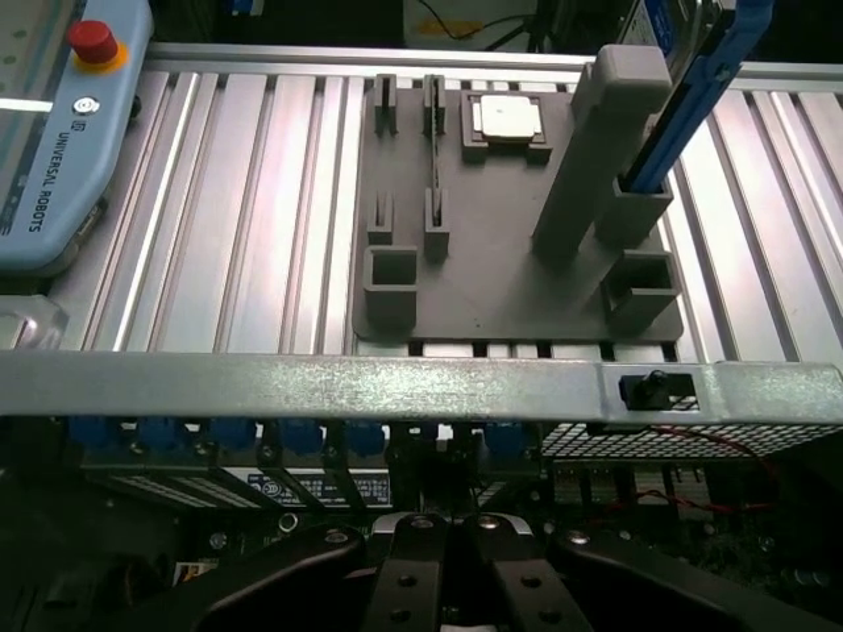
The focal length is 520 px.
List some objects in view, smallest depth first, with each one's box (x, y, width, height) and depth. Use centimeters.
blue tool: [67, 416, 54, 36], 15.2 cm
blue tool: [136, 417, 54, 36], 15.3 cm
blue tool: [278, 419, 46, 37], 15.3 cm
blue tool: [207, 417, 50, 35], 15.4 cm
blue tool: [344, 421, 42, 37], 15.5 cm
blue tool: [483, 423, 44, 37], 15.6 cm
blue tool: [623, 0, 152, 194], 23.0 cm
blue tool: [0, 0, 153, 276], 36.3 cm
white square chip: [474, 95, 67, 46], 38.2 cm

